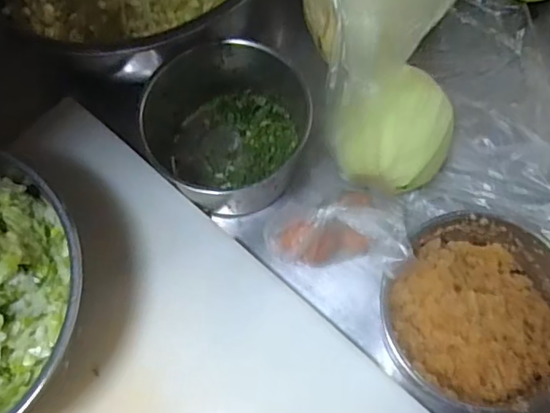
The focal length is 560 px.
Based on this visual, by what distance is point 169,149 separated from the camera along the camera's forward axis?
0.58m

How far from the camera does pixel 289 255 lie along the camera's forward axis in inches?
19.68

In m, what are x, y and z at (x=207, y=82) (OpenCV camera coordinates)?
(-0.067, -0.122, 0.558)

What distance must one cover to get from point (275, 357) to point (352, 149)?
7.80 inches

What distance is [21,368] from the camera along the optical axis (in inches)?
17.53

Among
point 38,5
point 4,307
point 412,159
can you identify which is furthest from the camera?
point 38,5

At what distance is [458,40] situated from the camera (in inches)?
24.59

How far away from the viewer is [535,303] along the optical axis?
47.1 centimetres

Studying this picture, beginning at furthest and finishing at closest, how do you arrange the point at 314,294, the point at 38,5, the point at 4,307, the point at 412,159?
the point at 38,5 > the point at 314,294 > the point at 412,159 > the point at 4,307

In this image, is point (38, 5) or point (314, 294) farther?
point (38, 5)

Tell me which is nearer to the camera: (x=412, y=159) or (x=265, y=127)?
(x=412, y=159)

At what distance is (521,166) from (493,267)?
0.322ft

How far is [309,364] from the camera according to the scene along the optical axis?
506 millimetres

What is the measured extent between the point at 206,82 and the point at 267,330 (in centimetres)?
24.6

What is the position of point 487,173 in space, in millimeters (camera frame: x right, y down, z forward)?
(208, -32, 552)

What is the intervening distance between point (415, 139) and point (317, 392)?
0.24 meters

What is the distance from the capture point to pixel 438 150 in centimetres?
50.5

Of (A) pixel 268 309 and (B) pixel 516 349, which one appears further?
(A) pixel 268 309

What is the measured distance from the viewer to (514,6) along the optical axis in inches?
24.40

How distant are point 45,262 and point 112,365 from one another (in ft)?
0.36

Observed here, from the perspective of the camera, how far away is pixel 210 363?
50.3 cm

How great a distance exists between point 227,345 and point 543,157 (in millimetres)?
330

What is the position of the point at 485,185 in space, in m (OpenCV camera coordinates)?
(0.206, -0.020, 0.554)
